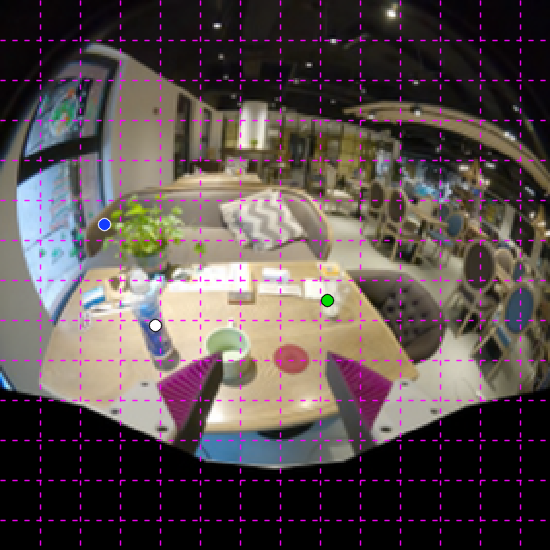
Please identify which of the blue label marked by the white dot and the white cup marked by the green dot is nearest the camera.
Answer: the blue label
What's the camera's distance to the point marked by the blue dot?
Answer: roughly 1216 mm
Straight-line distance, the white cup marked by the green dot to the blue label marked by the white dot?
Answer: roughly 473 mm
